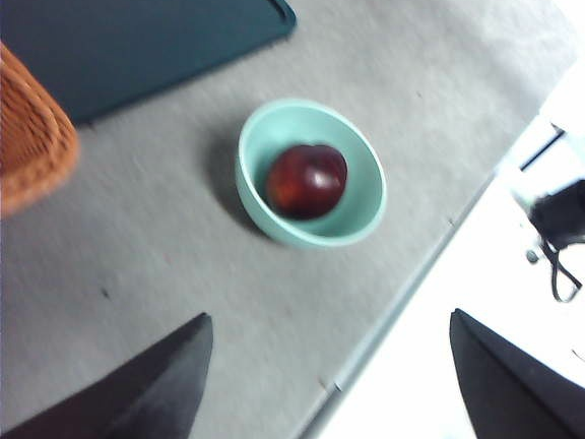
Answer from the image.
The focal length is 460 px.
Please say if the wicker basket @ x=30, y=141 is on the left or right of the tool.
left
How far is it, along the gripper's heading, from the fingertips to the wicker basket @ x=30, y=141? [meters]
~0.147 meters
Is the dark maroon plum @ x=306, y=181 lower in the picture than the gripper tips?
no
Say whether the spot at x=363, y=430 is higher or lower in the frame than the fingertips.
lower
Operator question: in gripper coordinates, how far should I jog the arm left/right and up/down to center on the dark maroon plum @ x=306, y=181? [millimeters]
20 millimeters left, 25 millimeters down
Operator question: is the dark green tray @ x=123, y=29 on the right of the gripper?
no
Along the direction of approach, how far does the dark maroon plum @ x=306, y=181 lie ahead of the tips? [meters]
~0.218 meters
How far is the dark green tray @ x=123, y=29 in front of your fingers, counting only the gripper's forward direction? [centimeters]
~29.1 centimeters
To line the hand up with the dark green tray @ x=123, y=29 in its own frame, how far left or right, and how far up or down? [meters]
0.167 meters left, 0.078 meters up
